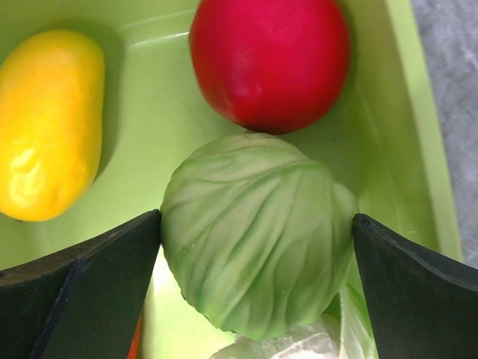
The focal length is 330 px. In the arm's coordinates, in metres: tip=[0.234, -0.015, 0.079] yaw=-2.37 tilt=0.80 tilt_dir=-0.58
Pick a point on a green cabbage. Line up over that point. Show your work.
Green cabbage: pixel (258, 209)
Going straight down, the gripper lands at: (255, 218)
Gap right in the image ≈ 0.007 m
Gap up in the image ≈ 0.009 m
Image right, in the arm's axes = (cos(yaw), sin(yaw)) = (cos(-2.37), sin(-2.37)) = (-0.717, -0.697)
Image up, in the arm's axes = (-sin(yaw), cos(yaw)) = (0.697, -0.717)
Move = gap right × image right + gap up × image up = 0.007 × (-0.717, -0.697) + 0.009 × (0.697, -0.717) = (0.001, -0.011) m
Goal = tip + move = (0.234, -0.015) + (0.001, -0.011) = (0.235, -0.026) m
Distance to move = √(0.001² + (-0.011)²) = 0.011 m
Lined up already (within 0.02 m)? 0.011 < 0.02, so yes
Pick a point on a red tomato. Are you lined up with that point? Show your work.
Red tomato: pixel (269, 45)
Going straight down, the gripper lands at: (255, 218)
Gap right in the image ≈ 0.008 m
Gap up in the image ≈ 0.074 m
Image right, in the arm's axes = (cos(yaw), sin(yaw)) = (cos(-2.37), sin(-2.37)) = (-0.717, -0.697)
Image up, in the arm's axes = (-sin(yaw), cos(yaw)) = (0.697, -0.717)
Move = gap right × image right + gap up × image up = 0.008 × (-0.717, -0.697) + 0.074 × (0.697, -0.717) = (0.046, -0.059) m
Goal = tip + move = (0.234, -0.015) + (0.046, -0.059) = (0.280, -0.074) m
Distance to move = √(0.046² + (-0.059)²) = 0.075 m
Lined up (within 0.02 m)? 0.075 ≥ 0.02, so no
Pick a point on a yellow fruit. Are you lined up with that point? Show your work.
Yellow fruit: pixel (41, 131)
Going straight down, the gripper lands at: (255, 218)
Gap right in the image ≈ -0.125 m
Gap up in the image ≈ 0.042 m
Image right, in the arm's axes = (cos(yaw), sin(yaw)) = (cos(-2.37), sin(-2.37)) = (-0.717, -0.697)
Image up, in the arm's axes = (-sin(yaw), cos(yaw)) = (0.697, -0.717)
Move = gap right × image right + gap up × image up = -0.125 × (-0.717, -0.697) + 0.042 × (0.697, -0.717) = (0.119, 0.057) m
Goal = tip + move = (0.234, -0.015) + (0.119, 0.057) = (0.353, 0.042) m
Distance to move = √(0.119² + 0.057²) = 0.132 m
Lined up (within 0.02 m)? 0.132 ≥ 0.02, so no
